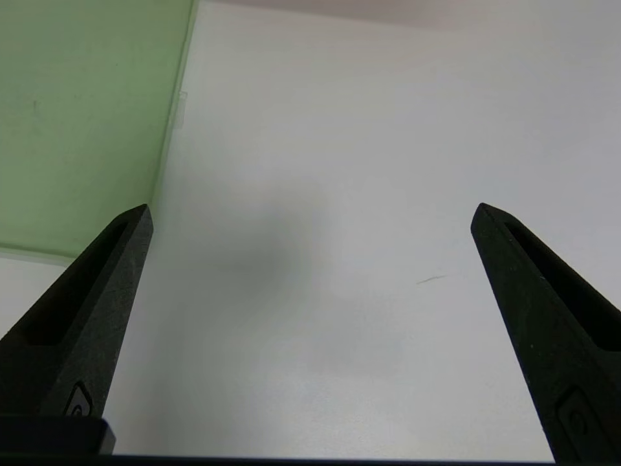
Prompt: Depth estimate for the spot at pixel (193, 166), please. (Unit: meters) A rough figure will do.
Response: Approximately 0.30 meters.

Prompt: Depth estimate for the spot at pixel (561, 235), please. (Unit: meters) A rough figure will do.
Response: Approximately 0.33 meters.

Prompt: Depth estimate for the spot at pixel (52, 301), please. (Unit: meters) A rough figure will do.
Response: Approximately 0.08 meters.

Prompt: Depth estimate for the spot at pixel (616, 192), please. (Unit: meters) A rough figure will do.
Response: Approximately 0.34 meters.

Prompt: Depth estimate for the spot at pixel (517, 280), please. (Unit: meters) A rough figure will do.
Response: Approximately 0.10 meters.

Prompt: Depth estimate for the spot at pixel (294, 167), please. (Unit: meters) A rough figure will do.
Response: Approximately 0.31 meters.

